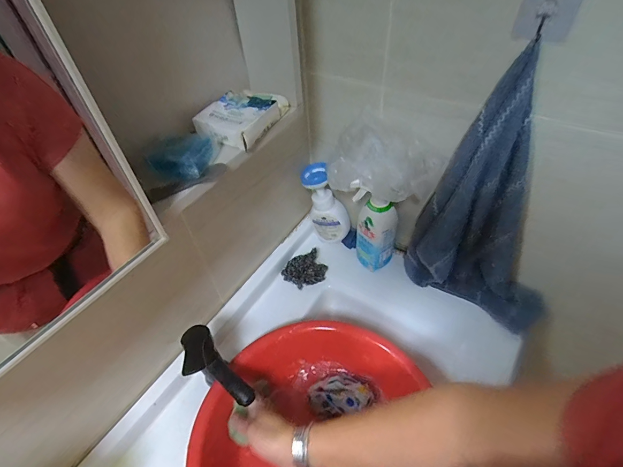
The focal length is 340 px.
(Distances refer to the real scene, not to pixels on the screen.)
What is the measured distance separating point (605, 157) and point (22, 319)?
996 millimetres

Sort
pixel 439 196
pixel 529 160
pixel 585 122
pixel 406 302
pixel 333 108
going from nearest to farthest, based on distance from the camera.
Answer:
1. pixel 585 122
2. pixel 529 160
3. pixel 439 196
4. pixel 333 108
5. pixel 406 302

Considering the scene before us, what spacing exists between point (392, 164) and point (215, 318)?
1.350 ft

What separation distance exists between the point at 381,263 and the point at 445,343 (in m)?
0.19

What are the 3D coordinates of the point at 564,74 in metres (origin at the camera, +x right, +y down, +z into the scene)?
(0.288, -0.181, 0.389)

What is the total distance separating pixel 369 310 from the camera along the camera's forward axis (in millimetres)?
679

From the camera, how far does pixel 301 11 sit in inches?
20.60

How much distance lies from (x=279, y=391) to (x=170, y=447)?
190 millimetres

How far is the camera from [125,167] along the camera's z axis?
0.878ft

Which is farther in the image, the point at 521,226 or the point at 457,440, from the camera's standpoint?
the point at 521,226

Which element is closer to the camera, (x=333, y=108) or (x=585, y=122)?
(x=585, y=122)

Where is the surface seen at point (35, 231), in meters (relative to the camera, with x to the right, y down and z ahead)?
(-0.480, -0.003, 0.593)

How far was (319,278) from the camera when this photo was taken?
2.253 ft

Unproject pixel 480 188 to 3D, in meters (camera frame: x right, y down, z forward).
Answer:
(0.250, -0.067, 0.505)

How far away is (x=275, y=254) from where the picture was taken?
73.5 cm

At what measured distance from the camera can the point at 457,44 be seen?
431mm

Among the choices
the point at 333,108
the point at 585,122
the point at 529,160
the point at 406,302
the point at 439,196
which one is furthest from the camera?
the point at 406,302

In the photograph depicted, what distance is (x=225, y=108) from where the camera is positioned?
1.388 ft

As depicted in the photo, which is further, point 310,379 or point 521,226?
point 310,379

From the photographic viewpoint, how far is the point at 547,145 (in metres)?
0.44

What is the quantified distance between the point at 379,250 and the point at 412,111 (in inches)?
10.42

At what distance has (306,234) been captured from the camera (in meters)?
0.76

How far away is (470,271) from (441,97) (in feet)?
1.06
